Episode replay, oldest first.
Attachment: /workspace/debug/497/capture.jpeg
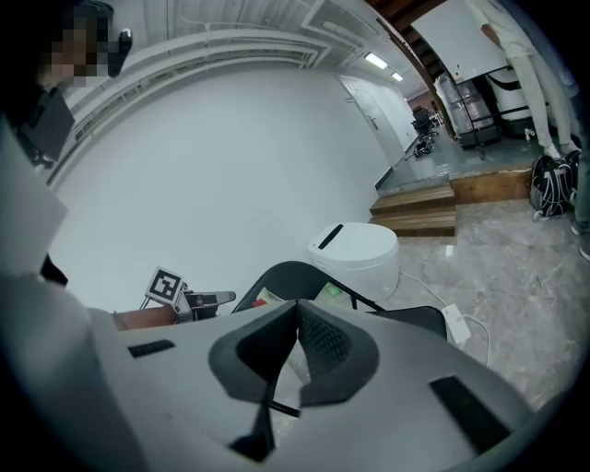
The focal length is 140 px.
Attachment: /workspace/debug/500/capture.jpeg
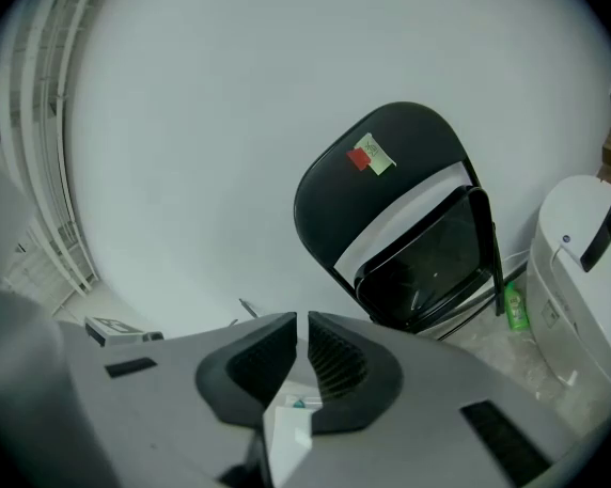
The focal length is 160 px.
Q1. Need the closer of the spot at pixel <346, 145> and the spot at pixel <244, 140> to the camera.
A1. the spot at pixel <346, 145>

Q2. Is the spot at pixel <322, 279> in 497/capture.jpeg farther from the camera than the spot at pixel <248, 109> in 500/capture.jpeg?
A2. yep

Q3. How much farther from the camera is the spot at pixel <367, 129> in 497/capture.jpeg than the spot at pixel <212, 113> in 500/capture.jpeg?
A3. 164.4 centimeters

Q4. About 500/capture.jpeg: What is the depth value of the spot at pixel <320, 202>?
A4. 34.6 centimeters

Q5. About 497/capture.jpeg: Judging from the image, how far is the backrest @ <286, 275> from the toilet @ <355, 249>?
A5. 54.1 centimeters

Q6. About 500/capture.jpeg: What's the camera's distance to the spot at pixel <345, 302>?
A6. 66.2 centimeters

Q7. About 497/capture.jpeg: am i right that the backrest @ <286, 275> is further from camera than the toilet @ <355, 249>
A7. nope

